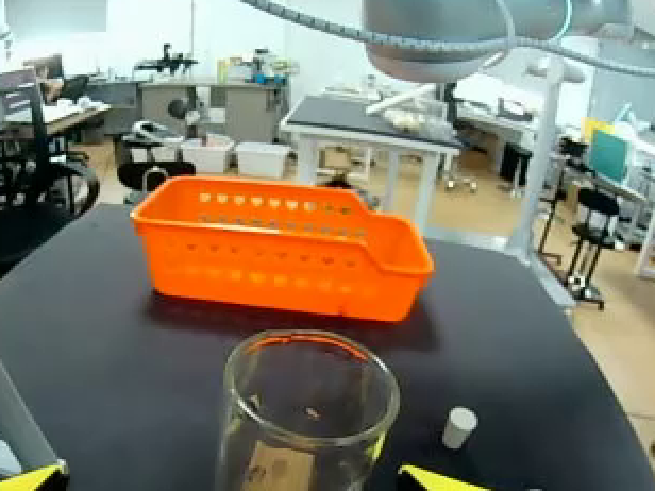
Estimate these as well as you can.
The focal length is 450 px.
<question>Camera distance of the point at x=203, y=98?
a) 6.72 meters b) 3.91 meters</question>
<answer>b)</answer>
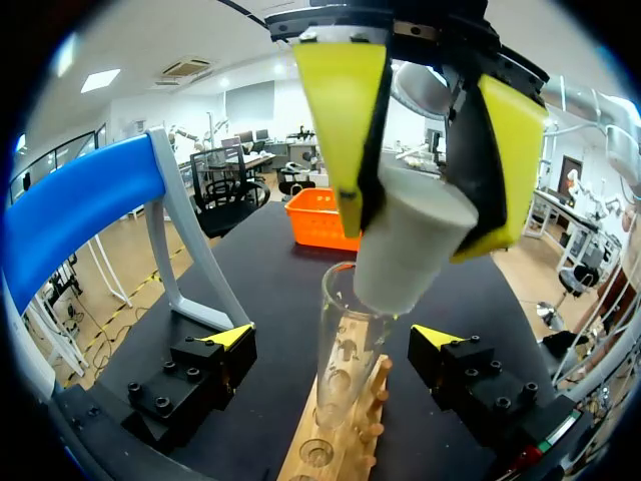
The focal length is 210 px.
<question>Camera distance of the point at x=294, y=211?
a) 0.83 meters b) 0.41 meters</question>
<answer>b)</answer>
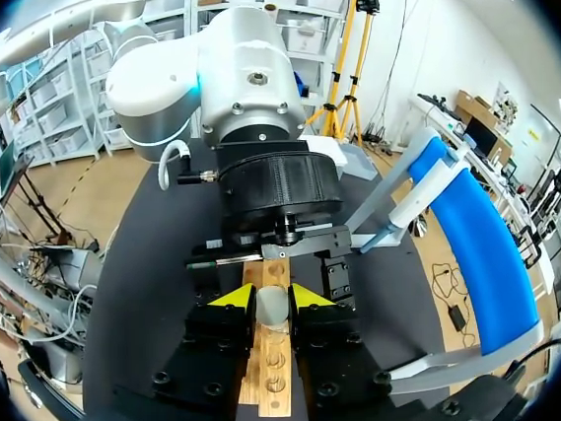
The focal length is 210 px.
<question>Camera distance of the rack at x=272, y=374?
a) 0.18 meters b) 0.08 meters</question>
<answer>a)</answer>
